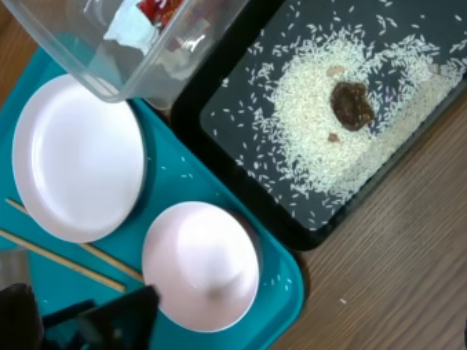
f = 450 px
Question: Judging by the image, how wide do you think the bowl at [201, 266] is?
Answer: ~0.116 meters

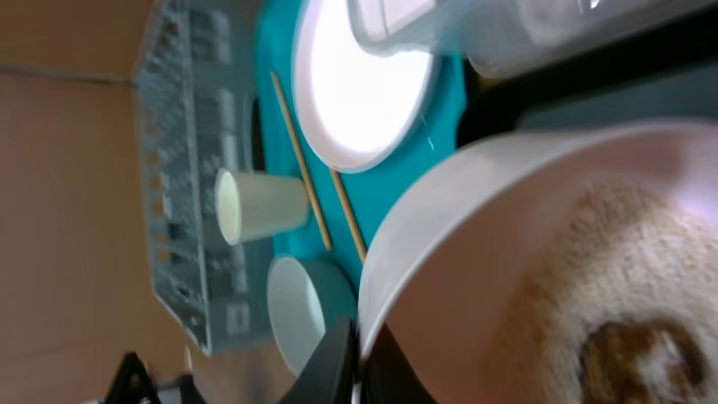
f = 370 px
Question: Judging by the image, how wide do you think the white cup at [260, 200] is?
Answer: ~0.066 meters

